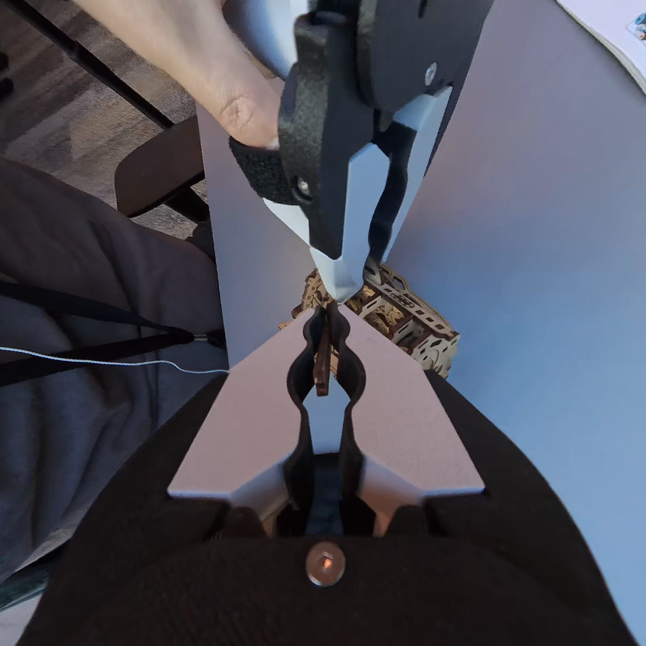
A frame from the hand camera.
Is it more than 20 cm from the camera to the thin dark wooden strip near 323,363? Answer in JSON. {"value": false}
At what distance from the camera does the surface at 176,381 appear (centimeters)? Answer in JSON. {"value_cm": 33.5}
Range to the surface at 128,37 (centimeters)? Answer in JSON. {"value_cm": 10.2}
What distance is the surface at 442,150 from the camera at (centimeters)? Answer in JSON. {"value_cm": 23.1}
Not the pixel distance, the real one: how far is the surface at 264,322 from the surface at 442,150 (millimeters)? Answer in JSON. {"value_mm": 184}
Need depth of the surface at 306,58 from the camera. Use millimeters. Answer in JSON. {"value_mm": 75}
